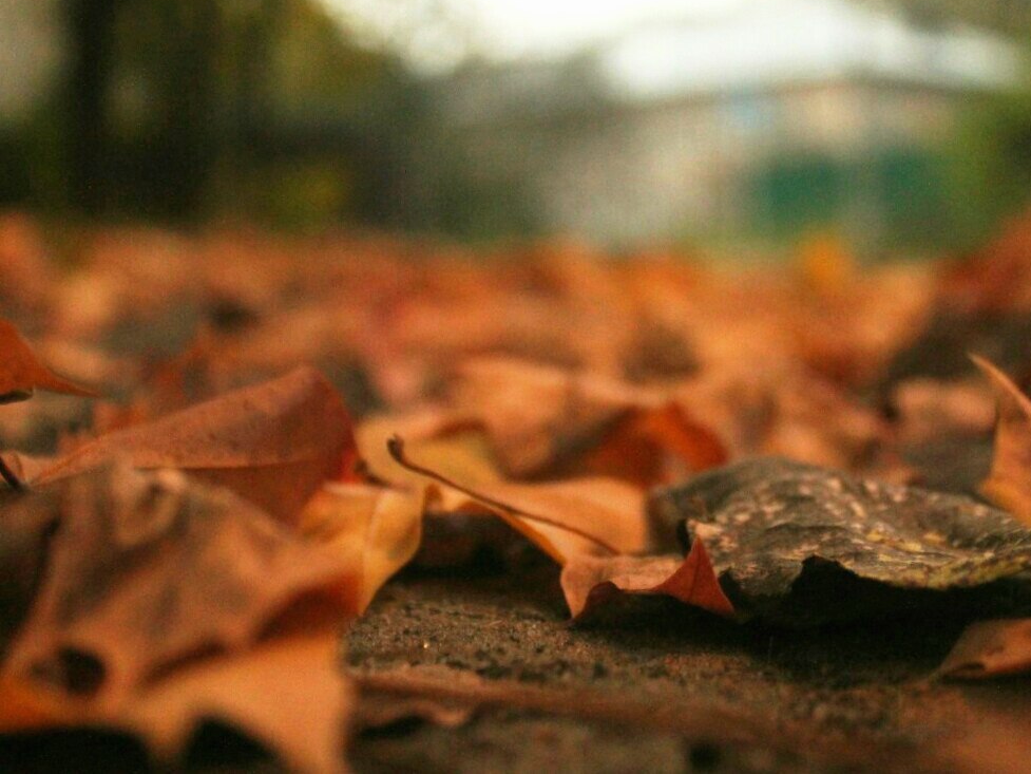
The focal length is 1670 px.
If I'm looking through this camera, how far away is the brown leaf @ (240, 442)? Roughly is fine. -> about 38 cm
